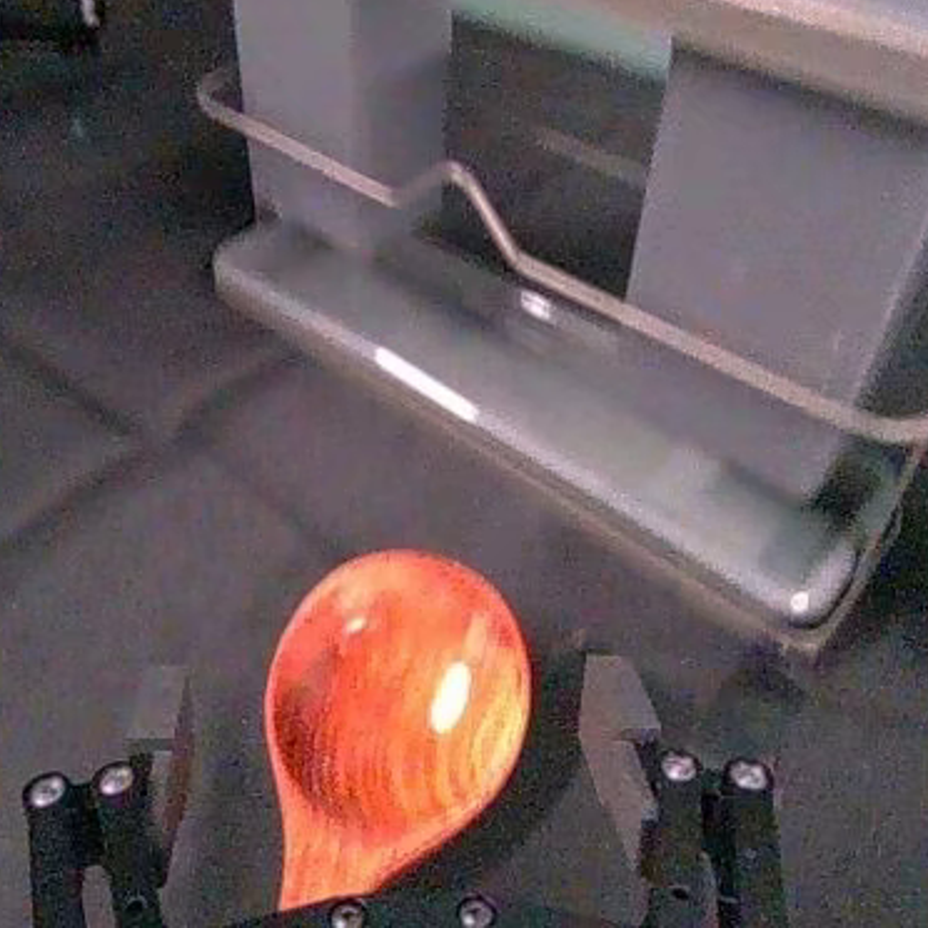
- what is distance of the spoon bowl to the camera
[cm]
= 23.1
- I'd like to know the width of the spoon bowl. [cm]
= 6.0
